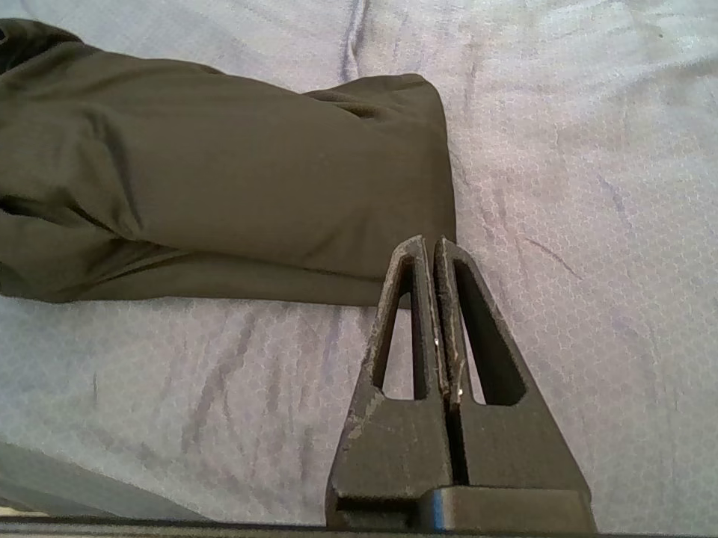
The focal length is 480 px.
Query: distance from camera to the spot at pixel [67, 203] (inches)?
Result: 11.5 inches
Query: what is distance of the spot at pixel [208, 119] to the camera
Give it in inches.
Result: 12.8 inches
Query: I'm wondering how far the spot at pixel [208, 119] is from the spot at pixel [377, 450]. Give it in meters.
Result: 0.297 meters
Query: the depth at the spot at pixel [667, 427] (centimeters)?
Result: 24.5 centimeters
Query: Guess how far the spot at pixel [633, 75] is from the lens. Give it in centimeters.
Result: 37.2 centimeters
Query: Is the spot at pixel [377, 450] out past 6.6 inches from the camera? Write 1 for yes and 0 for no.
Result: 0
